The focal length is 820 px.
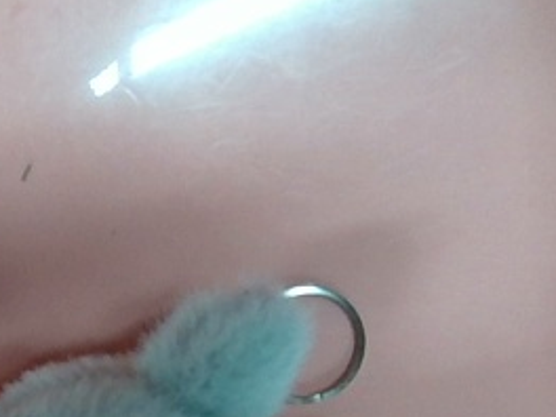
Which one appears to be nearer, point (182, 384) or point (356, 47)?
point (182, 384)

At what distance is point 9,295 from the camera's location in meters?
0.156

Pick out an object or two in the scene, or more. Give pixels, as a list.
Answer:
- metal key ring (327, 338)

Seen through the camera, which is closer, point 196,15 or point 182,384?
point 182,384

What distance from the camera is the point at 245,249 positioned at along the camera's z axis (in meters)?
0.163

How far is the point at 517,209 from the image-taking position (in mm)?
172

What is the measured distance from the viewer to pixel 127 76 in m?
0.155

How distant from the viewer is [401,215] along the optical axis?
0.168 metres

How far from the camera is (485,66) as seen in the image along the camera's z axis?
0.167 metres

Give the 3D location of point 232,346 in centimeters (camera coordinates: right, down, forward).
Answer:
(-0.7, 2.2, 13.1)

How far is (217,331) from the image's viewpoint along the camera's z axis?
132 millimetres

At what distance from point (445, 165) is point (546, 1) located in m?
0.034

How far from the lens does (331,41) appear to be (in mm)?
161

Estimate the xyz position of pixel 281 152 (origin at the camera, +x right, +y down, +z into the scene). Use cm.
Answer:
(0.0, -1.0, 16.2)

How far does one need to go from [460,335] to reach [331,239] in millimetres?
34

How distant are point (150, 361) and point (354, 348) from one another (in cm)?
5.3

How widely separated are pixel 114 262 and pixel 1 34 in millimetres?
48
